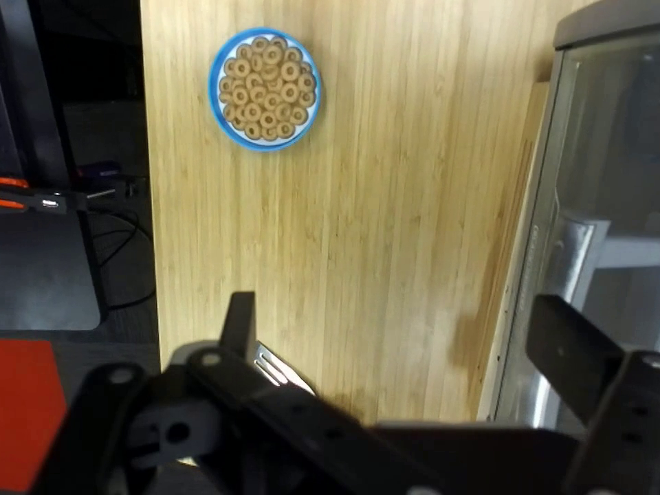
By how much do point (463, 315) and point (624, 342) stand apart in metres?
0.26

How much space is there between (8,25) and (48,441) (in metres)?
1.52

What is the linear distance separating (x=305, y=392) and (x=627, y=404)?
0.195ft

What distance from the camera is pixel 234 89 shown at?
1.407 feet

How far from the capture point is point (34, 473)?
1.63m

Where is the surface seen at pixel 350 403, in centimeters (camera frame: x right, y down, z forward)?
(2.1, 16.7, 53.9)

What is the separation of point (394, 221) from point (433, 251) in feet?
0.15

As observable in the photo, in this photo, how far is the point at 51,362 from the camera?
4.810ft

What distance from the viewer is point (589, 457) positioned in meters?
0.08

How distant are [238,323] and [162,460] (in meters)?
0.04

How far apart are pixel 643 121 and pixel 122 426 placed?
25.7cm

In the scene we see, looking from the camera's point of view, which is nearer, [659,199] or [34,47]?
[659,199]

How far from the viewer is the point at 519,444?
9.4 cm

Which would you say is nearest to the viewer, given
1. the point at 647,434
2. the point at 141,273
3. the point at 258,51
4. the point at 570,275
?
the point at 647,434

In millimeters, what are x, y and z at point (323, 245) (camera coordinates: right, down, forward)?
(-7, -2, 492)

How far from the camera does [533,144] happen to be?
0.42 m

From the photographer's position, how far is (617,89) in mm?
274

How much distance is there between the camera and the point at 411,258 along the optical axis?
1.569 feet

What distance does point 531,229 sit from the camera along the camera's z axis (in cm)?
36.3

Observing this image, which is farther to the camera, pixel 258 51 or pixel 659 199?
pixel 258 51

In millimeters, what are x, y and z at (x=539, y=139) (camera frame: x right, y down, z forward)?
(146, -76, 363)

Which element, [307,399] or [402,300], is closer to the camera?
[307,399]

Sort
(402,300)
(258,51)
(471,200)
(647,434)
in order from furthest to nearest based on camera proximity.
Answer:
1. (402,300)
2. (471,200)
3. (258,51)
4. (647,434)
